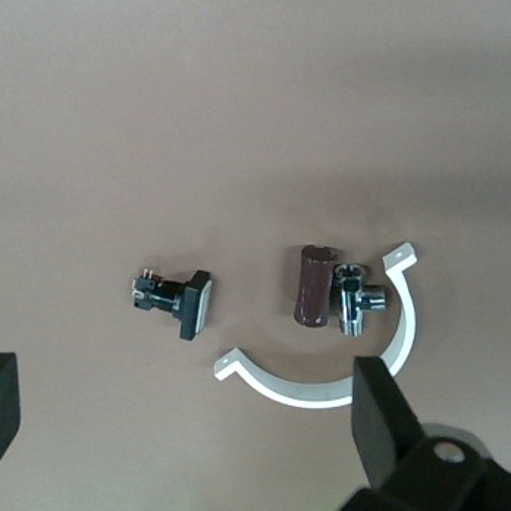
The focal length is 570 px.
Operator: Distance, please: fingertips to the white curved clip. Use cm.
Robot: 37.0
